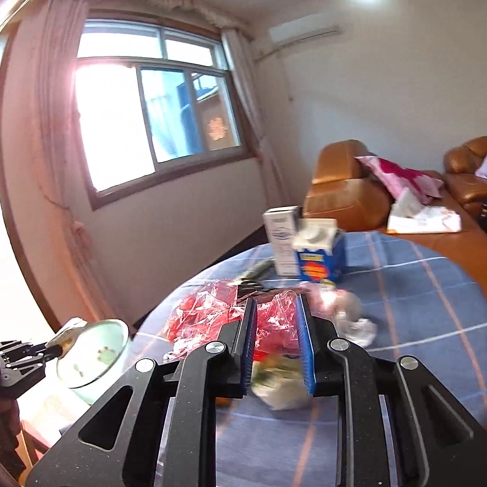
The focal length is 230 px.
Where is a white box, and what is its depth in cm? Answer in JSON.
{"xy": [281, 221], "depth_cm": 41.3}
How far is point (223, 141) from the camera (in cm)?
217.0
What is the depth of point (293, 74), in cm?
215.7
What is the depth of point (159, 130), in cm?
148.1
